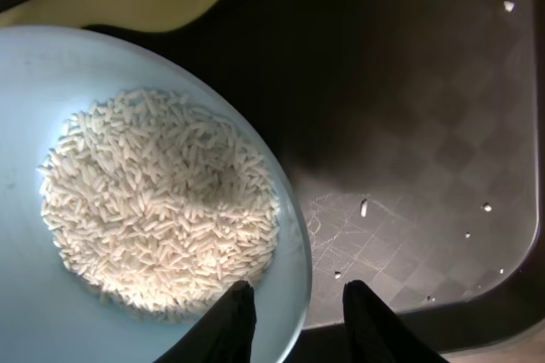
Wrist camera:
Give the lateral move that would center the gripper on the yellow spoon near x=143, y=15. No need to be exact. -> 2 inches to the left or so.
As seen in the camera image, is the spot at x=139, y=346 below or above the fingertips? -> In the camera image, the spot at x=139, y=346 is below the fingertips.
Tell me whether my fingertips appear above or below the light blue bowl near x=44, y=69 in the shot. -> The fingertips appear below the light blue bowl near x=44, y=69 in the shot.
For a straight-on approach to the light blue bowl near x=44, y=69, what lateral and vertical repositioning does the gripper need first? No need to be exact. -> 3 inches to the left and 2 inches up, then it's aligned.
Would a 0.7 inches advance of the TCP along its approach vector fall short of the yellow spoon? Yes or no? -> yes
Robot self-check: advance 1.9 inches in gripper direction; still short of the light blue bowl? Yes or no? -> no
